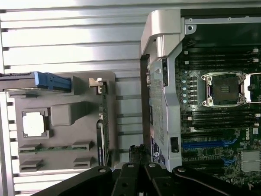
Camera distance of the holder near <63, 114>, in m?
0.230 m
Pick the farther one: the gpu near <102, 125> or the spot at pixel <248, 68>.
the spot at pixel <248, 68>
How far away does the spot at pixel <41, 39> sit from the point where this was shot, in m?
0.374 m
Which object, the spot at pixel <132, 189> or the spot at pixel <157, 116>, has more distance to the camera?
the spot at pixel <157, 116>
depth from camera for the spot at pixel <189, 165>
(in m)
0.367 m
The spot at pixel <18, 22> is how far from the camera, in m?
0.372 m
